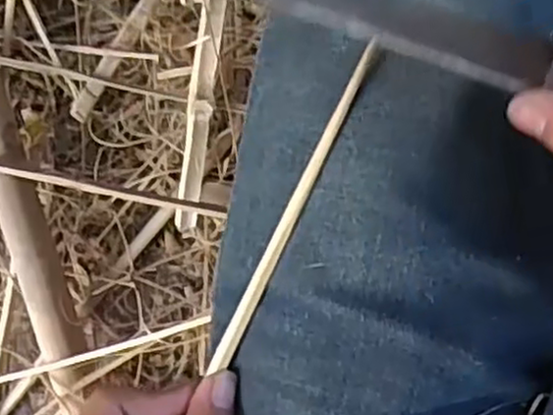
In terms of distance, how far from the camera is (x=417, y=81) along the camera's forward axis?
29.5cm

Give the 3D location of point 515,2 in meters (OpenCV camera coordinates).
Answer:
(0.100, -0.085, 0.300)

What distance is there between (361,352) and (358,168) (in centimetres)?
7.4

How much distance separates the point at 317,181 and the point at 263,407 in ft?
0.321

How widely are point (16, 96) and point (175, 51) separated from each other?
0.509 ft

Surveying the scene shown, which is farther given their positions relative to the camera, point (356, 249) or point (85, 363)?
point (85, 363)

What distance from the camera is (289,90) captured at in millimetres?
319

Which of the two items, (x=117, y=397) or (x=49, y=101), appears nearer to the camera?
(x=117, y=397)

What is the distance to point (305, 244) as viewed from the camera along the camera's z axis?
0.304 m

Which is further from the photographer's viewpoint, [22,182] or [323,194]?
[22,182]

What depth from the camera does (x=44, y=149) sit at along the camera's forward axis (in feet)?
2.143

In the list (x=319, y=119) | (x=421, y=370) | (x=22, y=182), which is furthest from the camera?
(x=22, y=182)

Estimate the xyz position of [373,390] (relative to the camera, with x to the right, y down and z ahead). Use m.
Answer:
(0.038, 0.072, 0.283)

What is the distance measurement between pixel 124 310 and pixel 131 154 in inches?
5.42

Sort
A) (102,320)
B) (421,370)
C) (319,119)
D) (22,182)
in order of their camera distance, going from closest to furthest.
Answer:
1. (421,370)
2. (319,119)
3. (22,182)
4. (102,320)

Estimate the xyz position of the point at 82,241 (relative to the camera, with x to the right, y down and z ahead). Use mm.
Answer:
(-175, 31, 659)

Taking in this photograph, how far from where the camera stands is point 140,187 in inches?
25.02

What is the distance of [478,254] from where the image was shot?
296mm

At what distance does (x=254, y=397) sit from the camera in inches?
12.21

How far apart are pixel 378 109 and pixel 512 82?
5.8 cm

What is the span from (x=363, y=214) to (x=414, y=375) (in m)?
0.066

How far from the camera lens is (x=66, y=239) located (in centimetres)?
65.8

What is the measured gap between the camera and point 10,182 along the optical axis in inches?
23.30
